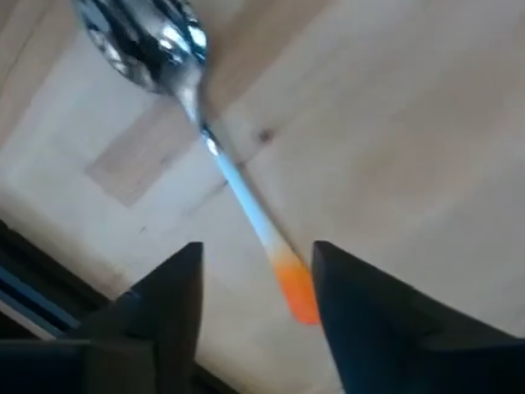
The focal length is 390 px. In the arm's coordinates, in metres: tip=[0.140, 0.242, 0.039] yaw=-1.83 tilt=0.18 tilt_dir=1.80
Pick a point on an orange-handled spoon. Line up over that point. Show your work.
Orange-handled spoon: pixel (249, 203)
Going straight down, the gripper lands at: (271, 192)
Gap right in the picture ~ -0.008 m
Gap up in the picture ~ -0.005 m
Picture right, in the arm's axes = (cos(yaw), sin(yaw)) = (cos(-1.83), sin(-1.83)) = (-0.256, -0.967)
Picture up, in the arm's axes = (-sin(yaw), cos(yaw)) = (0.967, -0.256)
Move = gap right * picture right + gap up * picture up = -0.008 * (-0.256, -0.967) + (-0.005) * (0.967, -0.256) = (-0.003, 0.009) m
Target = tip + move = (0.140, 0.242) + (-0.003, 0.009) = (0.137, 0.251) m
Distance to move = sqrt((-0.003)**2 + 0.009**2) = 0.009 m
Lined up already (within 0.02 m)? 0.009 < 0.02, so yes
